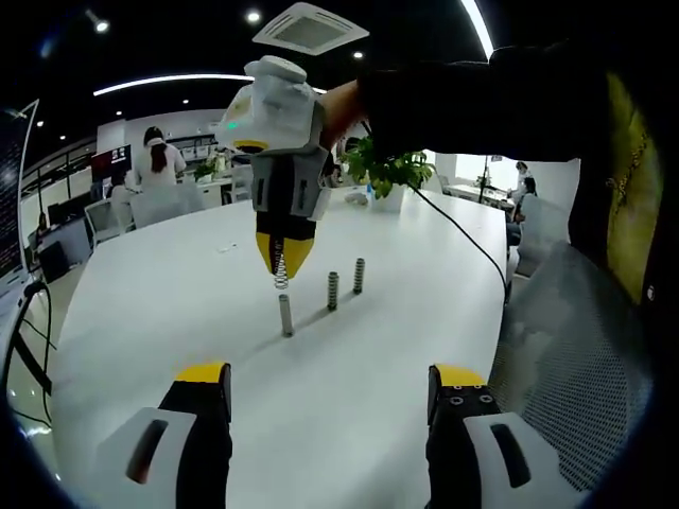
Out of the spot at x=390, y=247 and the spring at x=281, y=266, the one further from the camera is the spot at x=390, y=247.
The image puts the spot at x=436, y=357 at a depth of 23.9 cm.
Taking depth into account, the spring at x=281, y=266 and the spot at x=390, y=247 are 38.4 cm apart.
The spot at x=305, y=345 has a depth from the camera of 26.1 cm.
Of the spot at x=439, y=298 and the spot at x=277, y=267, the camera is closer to the spot at x=277, y=267.
